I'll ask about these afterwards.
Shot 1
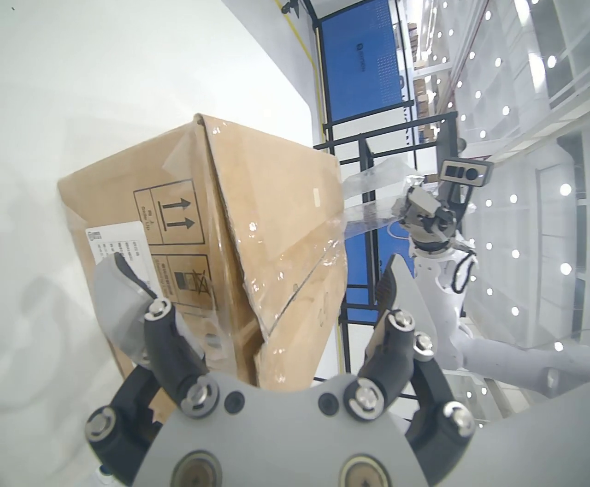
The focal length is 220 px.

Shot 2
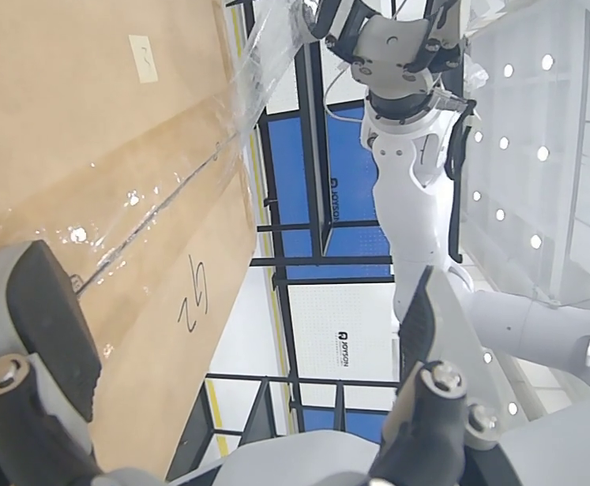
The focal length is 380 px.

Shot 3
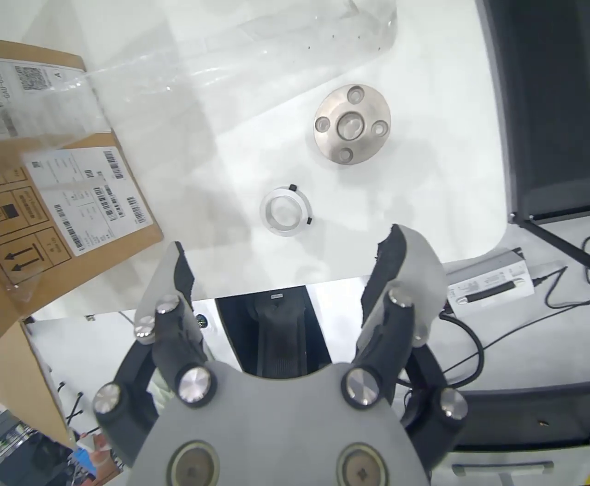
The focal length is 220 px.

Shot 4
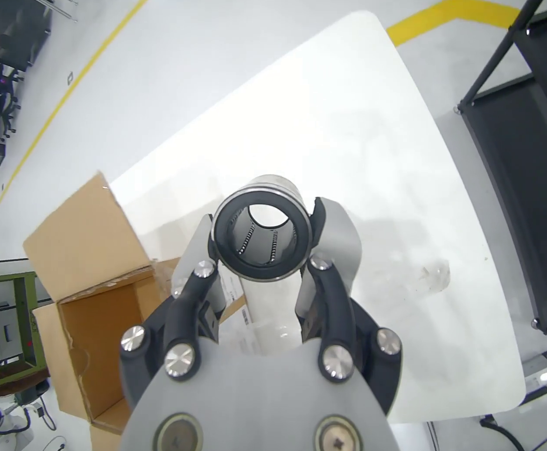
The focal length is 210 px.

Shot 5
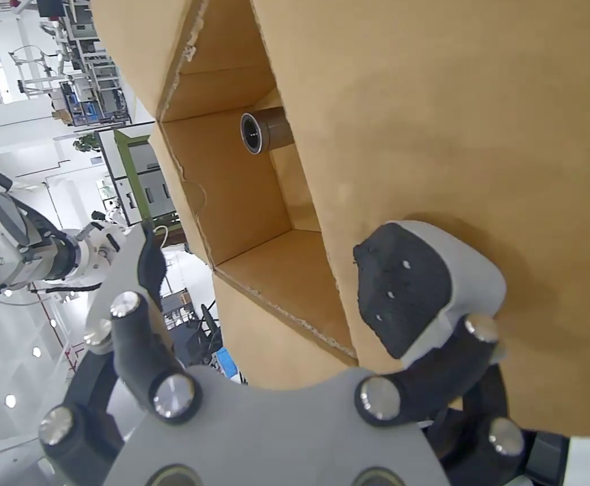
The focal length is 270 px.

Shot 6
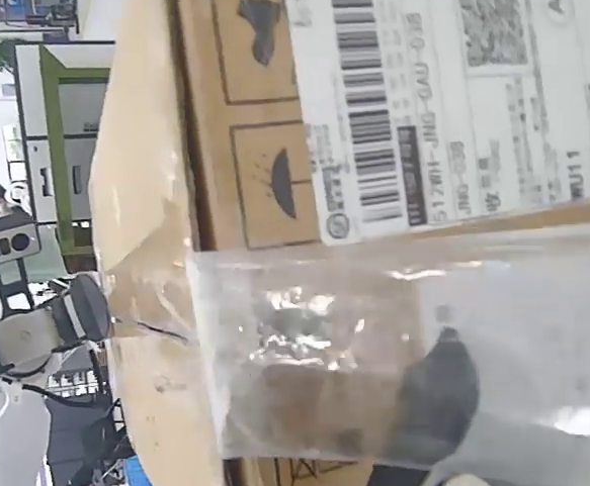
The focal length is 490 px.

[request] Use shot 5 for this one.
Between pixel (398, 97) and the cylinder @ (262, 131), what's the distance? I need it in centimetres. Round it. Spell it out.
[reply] Twenty-four centimetres
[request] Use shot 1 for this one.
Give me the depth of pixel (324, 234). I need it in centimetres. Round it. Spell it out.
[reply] Twenty-five centimetres
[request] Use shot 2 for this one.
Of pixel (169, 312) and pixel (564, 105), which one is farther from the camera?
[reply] Pixel (564, 105)
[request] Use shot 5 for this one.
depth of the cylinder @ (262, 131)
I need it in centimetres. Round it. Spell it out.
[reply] Thirty centimetres
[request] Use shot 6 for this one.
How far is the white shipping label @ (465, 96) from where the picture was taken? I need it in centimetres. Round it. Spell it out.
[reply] Fifteen centimetres
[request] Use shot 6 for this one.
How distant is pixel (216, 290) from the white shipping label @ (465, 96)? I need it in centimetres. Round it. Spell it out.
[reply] Ten centimetres
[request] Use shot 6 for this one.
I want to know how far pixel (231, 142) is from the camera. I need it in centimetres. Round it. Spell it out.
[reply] Twelve centimetres
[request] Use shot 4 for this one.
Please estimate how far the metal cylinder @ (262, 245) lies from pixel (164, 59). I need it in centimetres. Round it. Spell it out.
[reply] One hundred eighty-eight centimetres
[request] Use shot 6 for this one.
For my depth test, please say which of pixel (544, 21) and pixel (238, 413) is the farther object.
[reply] Pixel (544, 21)
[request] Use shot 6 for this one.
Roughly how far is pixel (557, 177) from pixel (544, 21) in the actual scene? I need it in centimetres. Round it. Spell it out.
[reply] Five centimetres
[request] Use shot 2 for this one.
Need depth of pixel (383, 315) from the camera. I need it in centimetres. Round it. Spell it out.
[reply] Three hundred fifty-one centimetres
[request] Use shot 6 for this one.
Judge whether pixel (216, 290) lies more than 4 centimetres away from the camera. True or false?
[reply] True
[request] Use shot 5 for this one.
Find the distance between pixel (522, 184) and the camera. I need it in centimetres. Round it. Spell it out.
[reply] Eight centimetres
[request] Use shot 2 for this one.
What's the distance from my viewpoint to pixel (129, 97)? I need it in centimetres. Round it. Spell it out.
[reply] Sixteen centimetres
